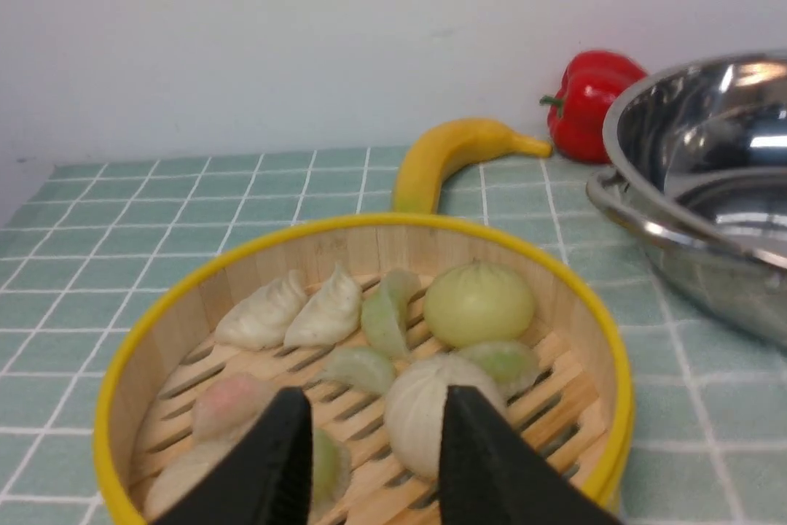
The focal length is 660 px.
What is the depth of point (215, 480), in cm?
8.3
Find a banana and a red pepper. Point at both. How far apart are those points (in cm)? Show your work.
Banana: at (466, 141), depth ~ 49.8 cm
Red pepper: at (602, 71), depth ~ 47.7 cm
Offset across the image ~ 10.5 cm
Depth offset = 49.8 - 47.7 = 2.1 cm
Straight-line distance = sqrt(offset across the image**2 + depth offset**2) = sqrt(10.5**2 + 2.1**2) = 10.7 cm
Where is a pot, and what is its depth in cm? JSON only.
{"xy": [712, 188], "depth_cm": 43.0}
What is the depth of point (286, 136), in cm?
55.6
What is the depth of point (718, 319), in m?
0.364
